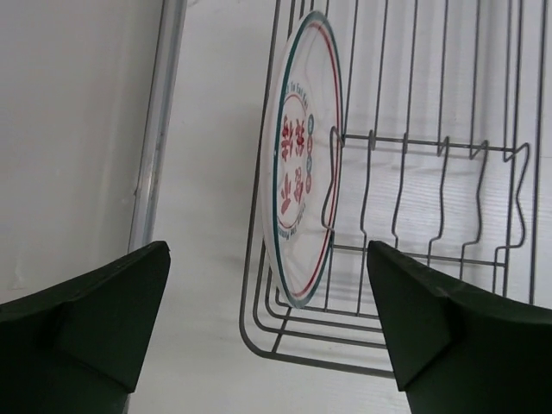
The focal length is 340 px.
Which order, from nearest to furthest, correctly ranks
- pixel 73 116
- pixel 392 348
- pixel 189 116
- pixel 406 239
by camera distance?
pixel 392 348 → pixel 73 116 → pixel 406 239 → pixel 189 116

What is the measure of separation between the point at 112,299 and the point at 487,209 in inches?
13.82

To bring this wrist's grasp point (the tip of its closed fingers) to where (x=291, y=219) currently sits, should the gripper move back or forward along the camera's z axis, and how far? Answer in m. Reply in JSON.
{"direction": "forward", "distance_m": 0.099}

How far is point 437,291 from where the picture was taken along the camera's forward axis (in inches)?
3.40

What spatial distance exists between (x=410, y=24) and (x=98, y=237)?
39.8cm

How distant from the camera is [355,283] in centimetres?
33.6

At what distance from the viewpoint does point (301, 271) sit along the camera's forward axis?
25.6cm

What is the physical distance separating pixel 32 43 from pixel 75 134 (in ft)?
0.248

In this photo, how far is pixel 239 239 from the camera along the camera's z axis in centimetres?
35.3

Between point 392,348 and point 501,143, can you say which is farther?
point 501,143

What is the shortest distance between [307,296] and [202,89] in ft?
0.838

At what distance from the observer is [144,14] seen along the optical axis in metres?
0.381

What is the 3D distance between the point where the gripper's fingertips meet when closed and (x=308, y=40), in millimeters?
132

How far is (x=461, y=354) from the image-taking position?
0.072m

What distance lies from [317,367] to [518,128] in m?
0.317

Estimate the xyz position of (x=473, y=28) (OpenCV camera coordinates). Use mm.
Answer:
(206, -194, 353)

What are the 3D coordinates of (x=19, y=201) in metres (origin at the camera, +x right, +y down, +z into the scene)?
(-0.190, -0.008, 0.245)

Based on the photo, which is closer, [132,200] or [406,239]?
[406,239]

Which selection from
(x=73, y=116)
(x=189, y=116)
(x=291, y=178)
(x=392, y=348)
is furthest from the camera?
(x=189, y=116)

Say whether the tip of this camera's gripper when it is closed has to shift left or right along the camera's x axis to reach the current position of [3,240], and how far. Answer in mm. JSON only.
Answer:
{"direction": "left", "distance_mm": 189}

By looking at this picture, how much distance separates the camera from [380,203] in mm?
343

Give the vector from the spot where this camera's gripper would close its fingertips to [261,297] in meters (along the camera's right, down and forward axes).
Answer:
(-0.011, 0.071, 0.194)

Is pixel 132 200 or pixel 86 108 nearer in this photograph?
pixel 86 108

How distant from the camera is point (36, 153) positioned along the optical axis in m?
0.256

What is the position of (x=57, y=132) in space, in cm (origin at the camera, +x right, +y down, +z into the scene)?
(-18.2, -6.5, 27.5)

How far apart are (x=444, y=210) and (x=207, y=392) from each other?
0.302 metres

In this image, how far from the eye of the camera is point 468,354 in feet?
0.227
